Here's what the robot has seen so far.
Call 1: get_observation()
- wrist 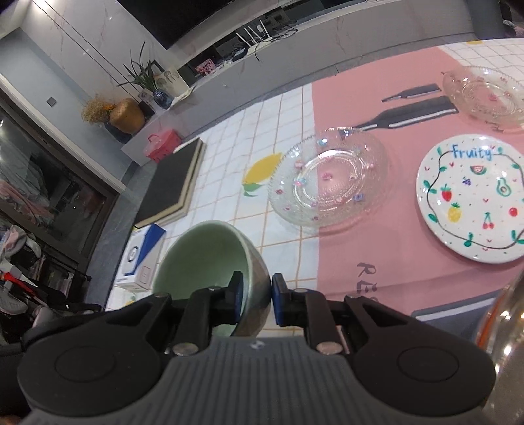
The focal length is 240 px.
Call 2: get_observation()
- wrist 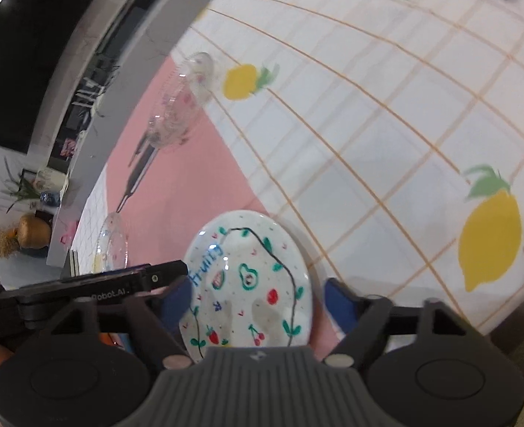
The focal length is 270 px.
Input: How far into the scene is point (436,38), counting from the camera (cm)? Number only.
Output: 14.2
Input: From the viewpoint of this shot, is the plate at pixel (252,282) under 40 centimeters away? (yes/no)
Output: yes
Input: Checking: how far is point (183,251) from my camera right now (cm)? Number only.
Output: 27.7
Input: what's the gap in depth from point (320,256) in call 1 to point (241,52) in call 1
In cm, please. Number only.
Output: 108.8
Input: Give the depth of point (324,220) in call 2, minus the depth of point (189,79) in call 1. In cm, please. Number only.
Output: -141.8
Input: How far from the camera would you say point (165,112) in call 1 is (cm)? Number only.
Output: 160.9
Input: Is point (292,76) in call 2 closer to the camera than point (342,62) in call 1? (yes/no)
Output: yes
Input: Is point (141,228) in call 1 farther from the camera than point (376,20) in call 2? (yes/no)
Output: yes
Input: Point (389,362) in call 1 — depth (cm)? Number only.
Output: 4.8
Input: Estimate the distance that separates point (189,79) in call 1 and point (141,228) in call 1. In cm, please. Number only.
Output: 162.1
